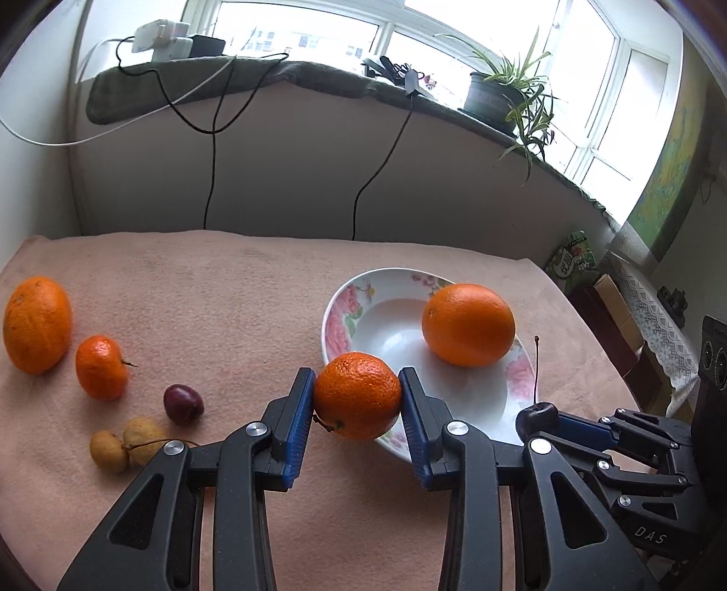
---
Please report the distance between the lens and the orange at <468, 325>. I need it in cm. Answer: Roughly 18.3 cm from the viewpoint.
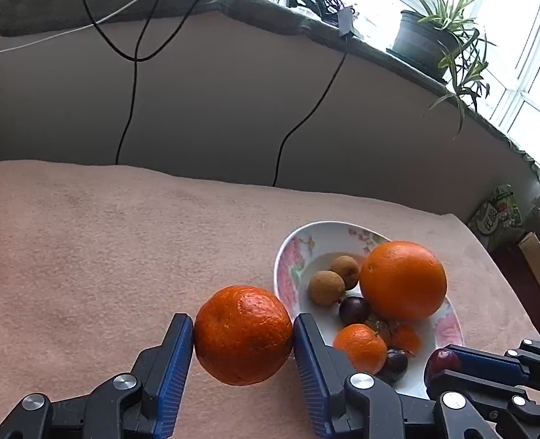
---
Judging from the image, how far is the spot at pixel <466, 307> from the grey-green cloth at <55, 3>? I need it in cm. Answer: The distance is about 61.0 cm.
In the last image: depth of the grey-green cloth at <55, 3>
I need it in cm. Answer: Depth: 24.4 cm.
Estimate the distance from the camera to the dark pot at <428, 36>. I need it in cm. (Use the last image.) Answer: It's 47.6 cm away.
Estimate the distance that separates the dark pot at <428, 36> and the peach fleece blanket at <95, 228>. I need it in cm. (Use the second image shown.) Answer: It's about 62.7 cm.
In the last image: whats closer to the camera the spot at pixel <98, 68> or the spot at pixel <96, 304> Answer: The spot at pixel <96, 304> is closer.
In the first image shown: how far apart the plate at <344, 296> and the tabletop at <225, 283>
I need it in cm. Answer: Close to 10.4 cm.
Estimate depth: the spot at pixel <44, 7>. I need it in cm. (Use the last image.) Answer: It's roughly 24.2 cm from the lens.
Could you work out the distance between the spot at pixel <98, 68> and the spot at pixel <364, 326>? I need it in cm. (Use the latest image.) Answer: Around 39.9 cm.
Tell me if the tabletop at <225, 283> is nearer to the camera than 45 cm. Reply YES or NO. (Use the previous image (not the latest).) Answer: YES
